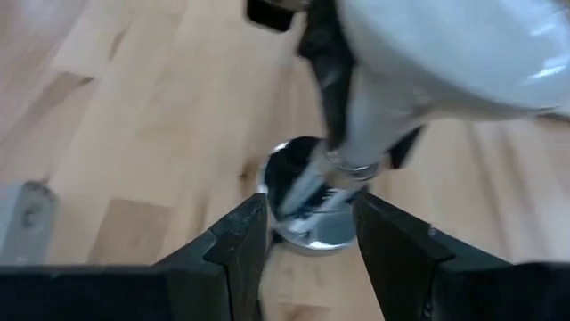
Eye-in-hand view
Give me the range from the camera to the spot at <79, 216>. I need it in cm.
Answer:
Somewhere near 20.1 centimetres.
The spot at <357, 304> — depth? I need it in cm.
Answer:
Depth: 21.9 centimetres.
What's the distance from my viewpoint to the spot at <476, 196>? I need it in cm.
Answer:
I'd estimate 29.2 centimetres.
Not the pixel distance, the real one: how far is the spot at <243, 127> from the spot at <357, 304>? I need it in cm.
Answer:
Straight line: 17.3 centimetres.
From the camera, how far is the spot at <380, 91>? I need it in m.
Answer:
Somewhere near 0.126 metres.
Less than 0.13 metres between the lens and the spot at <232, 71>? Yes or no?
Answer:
No
